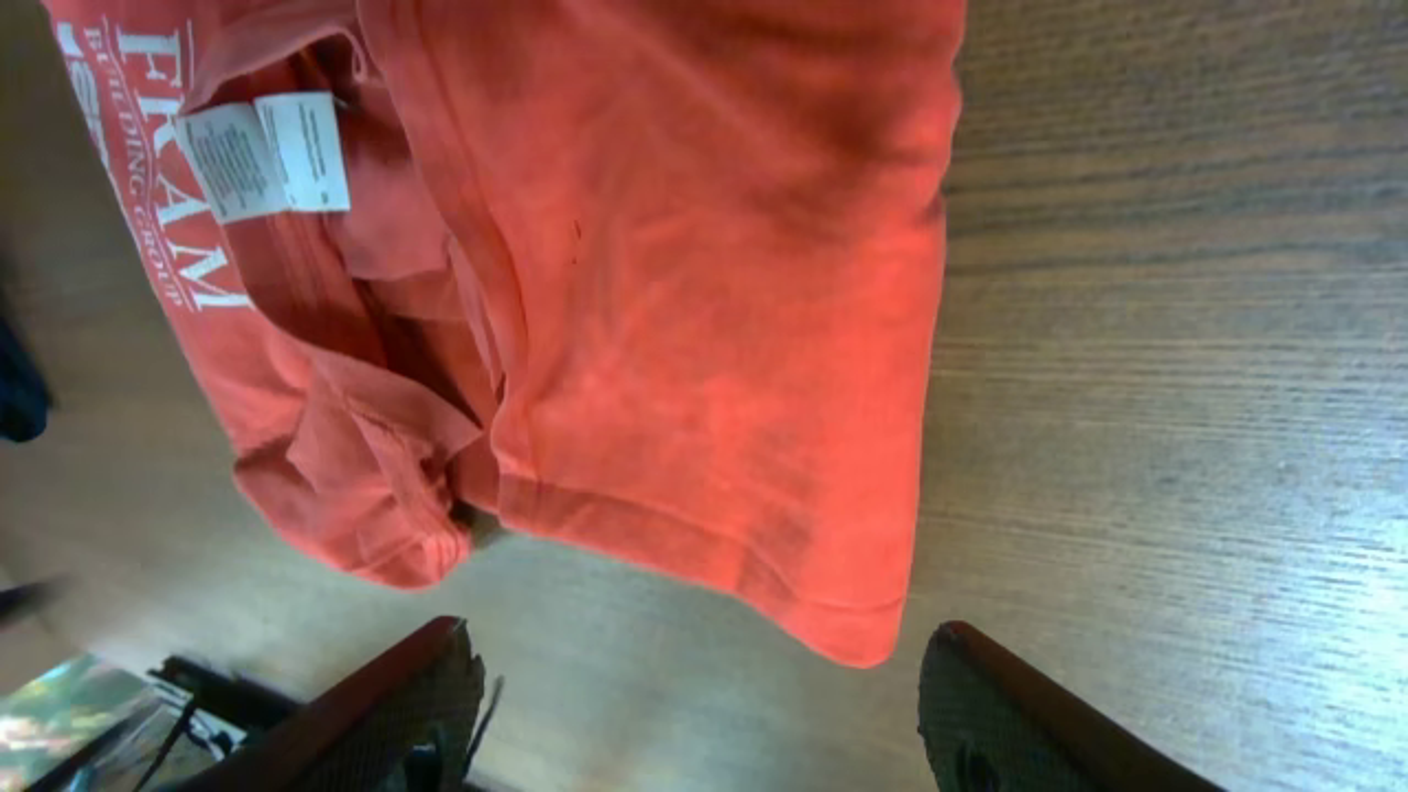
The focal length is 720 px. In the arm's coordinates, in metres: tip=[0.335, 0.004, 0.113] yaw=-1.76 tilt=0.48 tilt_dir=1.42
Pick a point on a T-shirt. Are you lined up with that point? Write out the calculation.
T-shirt: pixel (588, 339)
Going straight down, the gripper lands at: (875, 400)
Offset right in the image ≈ -0.089 m
Offset up in the image ≈ -0.006 m (measured parallel to the ground, though from here the point appears above the landing spot)
Image right, in the arm's axes = (cos(yaw), sin(yaw)) = (cos(-1.76), sin(-1.76)) = (-0.188, -0.982)
Image up, in the arm's axes = (-sin(yaw), cos(yaw)) = (0.982, -0.188)
Move = offset right · image right + offset up · image up = -0.089 · (-0.188, -0.982) + (-0.006) · (0.982, -0.188) = (0.011, 0.089) m
New position = tip + move = (0.335, 0.004) + (0.011, 0.089) = (0.346, 0.093) m
Length of the move = √(0.011² + 0.089²) = 0.090 m
Lined up (within 0.02 m)? 0.090 ≥ 0.02, so no
